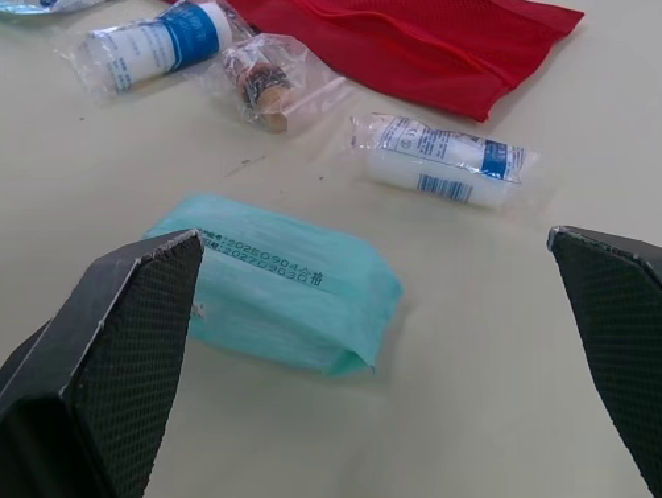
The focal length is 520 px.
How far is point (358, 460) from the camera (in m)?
0.145
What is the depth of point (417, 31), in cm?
32.5
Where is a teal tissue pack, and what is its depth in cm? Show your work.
Position in the image: (277, 285)
Opposite edges: (248, 352), (287, 217)
Apparent size = √((287 − 248)² + (352 − 217)²) = 141 px
True size ≈ 5.0 cm
Depth = focal length × true size ÷ apparent size = 520 × 5.0 ÷ 141 = 18.4 cm
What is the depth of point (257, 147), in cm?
26.0
